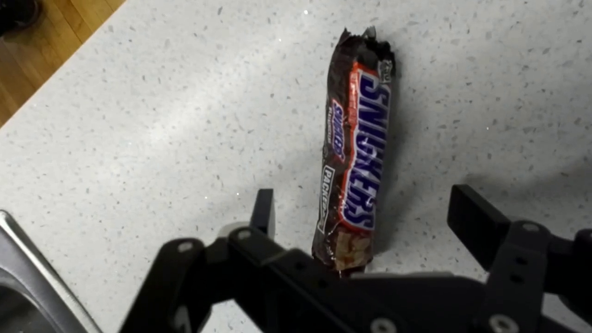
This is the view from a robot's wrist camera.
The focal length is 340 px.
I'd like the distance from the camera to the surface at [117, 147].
Close to 22.4 cm.
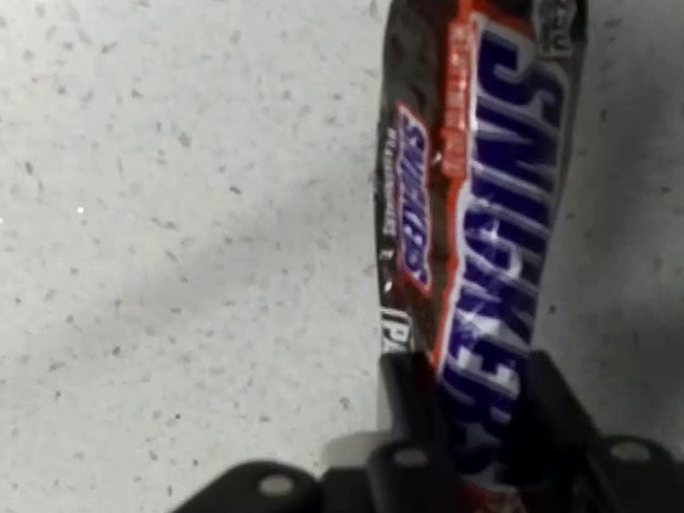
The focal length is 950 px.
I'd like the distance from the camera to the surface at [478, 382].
Close to 14.9 cm.
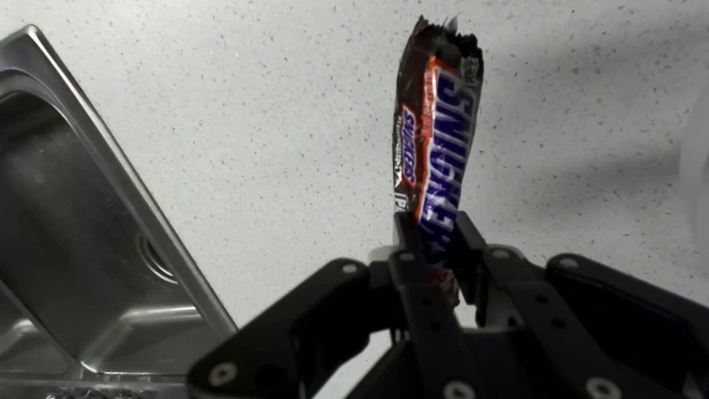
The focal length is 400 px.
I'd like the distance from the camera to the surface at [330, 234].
Close to 36.9 cm.
